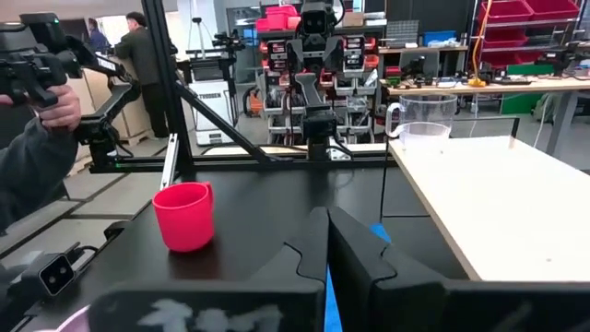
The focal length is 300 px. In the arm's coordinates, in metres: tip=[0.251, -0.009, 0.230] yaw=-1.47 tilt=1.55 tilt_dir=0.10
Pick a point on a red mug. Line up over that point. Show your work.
Red mug: at (191, 221)
Where the gripper would land: below the picture
Offset right in the picture: about -0.184 m
Offset up in the picture: about 0.299 m
Picture right, in the arm's axes = (cos(yaw), sin(yaw)) = (cos(-1.47), sin(-1.47)) = (0.101, -0.995)
Picture up, in the arm's axes = (-sin(yaw), cos(yaw)) = (0.995, 0.101)
Move = offset right * picture right + offset up * picture up = -0.184 * (0.101, -0.995) + 0.299 * (0.995, 0.101) = (0.279, 0.213) m
Target = tip + move = (0.251, -0.009) + (0.279, 0.213) = (0.530, 0.204) m
Distance to move = sqrt(0.279^2 + 0.213^2) = 0.351 m
Lined up to begin with (within 0.02 m)? 0.351 >= 0.02, so no
